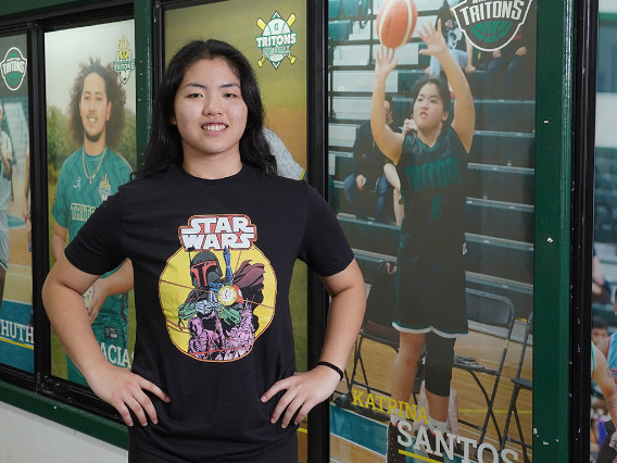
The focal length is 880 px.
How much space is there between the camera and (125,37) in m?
3.49

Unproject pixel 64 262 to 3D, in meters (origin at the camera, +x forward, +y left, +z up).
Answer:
(1.89, 0.53, -0.07)

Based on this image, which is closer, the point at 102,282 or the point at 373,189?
the point at 373,189

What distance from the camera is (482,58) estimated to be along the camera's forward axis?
7.74 feet

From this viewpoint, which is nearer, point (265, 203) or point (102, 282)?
point (265, 203)

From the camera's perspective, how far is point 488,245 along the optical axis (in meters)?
2.40

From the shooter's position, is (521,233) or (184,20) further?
(184,20)

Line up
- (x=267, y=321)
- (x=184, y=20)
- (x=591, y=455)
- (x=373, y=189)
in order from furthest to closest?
(x=184, y=20) > (x=373, y=189) > (x=591, y=455) > (x=267, y=321)

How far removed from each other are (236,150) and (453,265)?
903 millimetres

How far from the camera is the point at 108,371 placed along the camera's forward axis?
181cm

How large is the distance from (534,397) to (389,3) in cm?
118

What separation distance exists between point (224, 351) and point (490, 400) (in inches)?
39.6

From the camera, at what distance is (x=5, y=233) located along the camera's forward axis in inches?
165

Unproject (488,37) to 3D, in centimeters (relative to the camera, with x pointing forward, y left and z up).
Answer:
(234, -48, 52)

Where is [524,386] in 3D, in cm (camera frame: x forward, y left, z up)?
(237, -58, -41)

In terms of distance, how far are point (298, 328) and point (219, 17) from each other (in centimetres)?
111

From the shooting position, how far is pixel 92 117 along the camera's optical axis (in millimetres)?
3672

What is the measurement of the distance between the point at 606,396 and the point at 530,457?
0.98ft

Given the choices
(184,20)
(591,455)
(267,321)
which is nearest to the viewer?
(267,321)

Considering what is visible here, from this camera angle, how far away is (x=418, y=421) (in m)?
2.61

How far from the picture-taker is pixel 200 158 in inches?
71.1

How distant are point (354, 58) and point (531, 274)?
86 cm

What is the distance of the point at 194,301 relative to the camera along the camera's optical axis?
1.71 m
